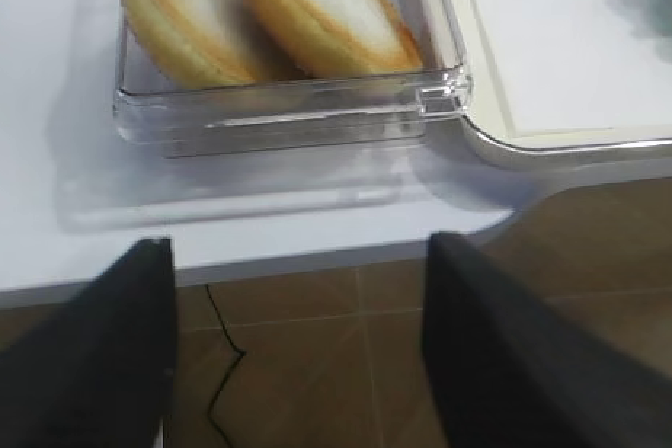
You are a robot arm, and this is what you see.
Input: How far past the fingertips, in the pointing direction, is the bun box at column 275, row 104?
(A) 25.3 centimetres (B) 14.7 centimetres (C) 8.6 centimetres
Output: (B)
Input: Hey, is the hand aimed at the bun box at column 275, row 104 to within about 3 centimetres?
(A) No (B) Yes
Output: (B)
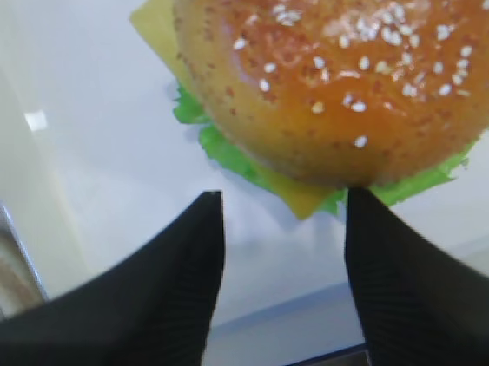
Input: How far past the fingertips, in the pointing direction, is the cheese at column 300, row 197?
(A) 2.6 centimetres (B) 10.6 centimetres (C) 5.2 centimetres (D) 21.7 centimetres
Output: (A)
